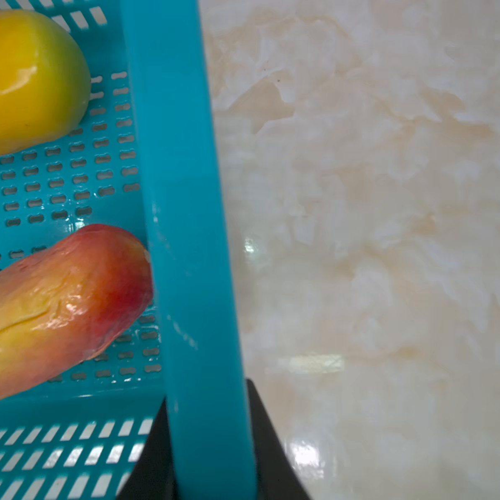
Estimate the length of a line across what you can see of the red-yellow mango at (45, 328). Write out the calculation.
True size ≈ 4.9 cm
Edge pixels: (12, 264), (67, 369)
Apparent size = √((67 - 12)² + (369 - 264)²) = 119 px
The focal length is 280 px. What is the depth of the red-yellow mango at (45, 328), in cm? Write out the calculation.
Depth = focal length · true size / apparent size = 280 · 4.9 / 119 = 11.5 cm
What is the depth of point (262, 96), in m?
0.18
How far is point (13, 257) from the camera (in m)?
0.17
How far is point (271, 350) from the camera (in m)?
0.17
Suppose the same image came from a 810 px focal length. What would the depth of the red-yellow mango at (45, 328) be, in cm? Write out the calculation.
Depth = focal length · true size / apparent size = 810 · 4.9 / 119 = 33.4 cm
